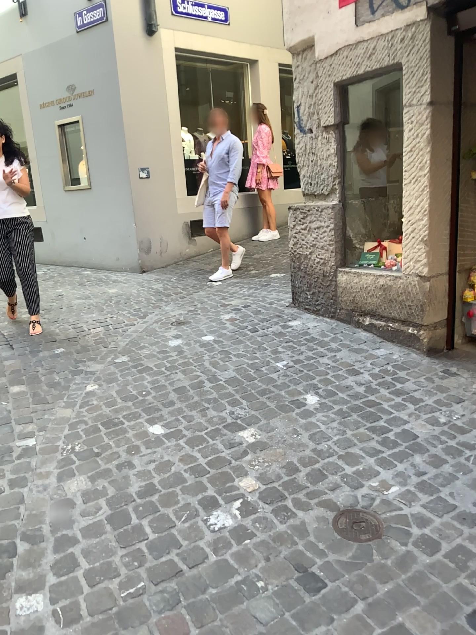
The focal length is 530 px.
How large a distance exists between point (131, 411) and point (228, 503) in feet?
3.13

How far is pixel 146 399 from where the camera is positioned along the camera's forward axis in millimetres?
2961

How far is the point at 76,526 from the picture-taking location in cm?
197

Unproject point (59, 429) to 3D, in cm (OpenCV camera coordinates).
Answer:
(-91, 58, 268)

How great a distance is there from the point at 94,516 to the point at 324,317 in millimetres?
2481

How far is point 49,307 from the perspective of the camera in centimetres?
499

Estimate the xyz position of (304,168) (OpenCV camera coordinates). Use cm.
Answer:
(50, -111, 400)

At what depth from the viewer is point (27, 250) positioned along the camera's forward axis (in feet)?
14.1

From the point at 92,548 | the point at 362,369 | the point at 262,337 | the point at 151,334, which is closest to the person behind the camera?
the point at 92,548

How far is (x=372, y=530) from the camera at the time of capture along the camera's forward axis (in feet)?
6.15

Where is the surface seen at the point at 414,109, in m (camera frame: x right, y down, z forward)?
(1.02, -1.21, 3.09)

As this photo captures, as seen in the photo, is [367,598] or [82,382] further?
[82,382]

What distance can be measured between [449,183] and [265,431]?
1.85 meters

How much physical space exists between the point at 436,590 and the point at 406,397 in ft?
4.27

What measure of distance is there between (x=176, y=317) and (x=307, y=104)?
76.1 inches

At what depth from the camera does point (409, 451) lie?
2.33m

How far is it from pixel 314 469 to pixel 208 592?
767mm

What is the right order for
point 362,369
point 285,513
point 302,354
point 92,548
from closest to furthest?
point 92,548, point 285,513, point 362,369, point 302,354

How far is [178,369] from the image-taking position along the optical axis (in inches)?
131

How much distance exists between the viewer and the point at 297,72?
3.78 metres

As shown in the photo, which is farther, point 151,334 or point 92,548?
point 151,334

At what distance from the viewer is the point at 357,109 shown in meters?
3.74

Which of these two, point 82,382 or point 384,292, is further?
point 384,292
